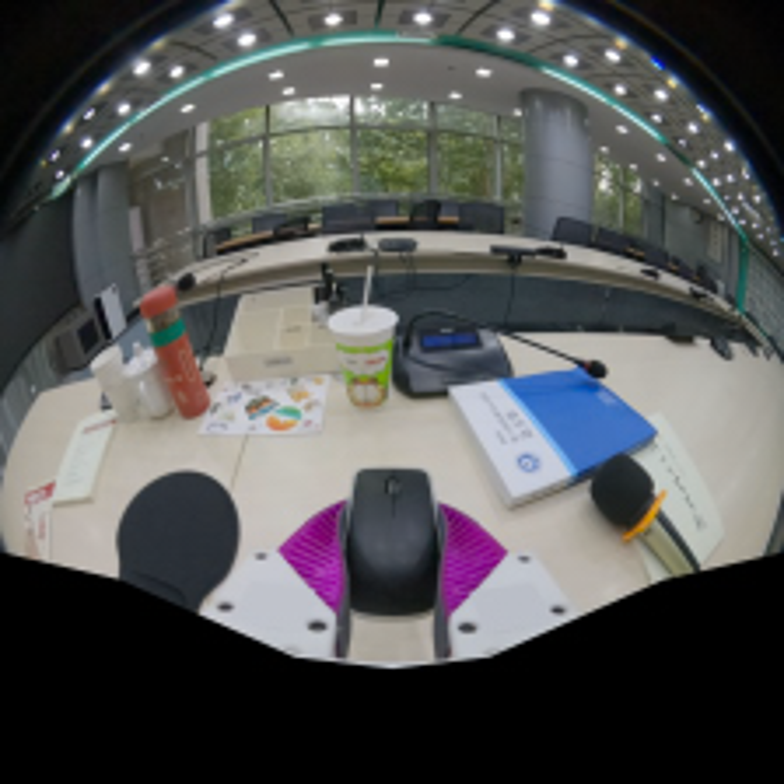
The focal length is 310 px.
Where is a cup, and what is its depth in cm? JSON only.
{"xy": [362, 348], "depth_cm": 38.0}
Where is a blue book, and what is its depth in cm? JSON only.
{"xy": [544, 435], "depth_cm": 36.3}
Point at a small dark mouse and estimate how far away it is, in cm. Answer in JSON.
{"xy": [376, 533], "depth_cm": 12.0}
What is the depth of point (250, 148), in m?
3.320
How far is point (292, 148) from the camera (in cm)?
352.2
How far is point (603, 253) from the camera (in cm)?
210.9
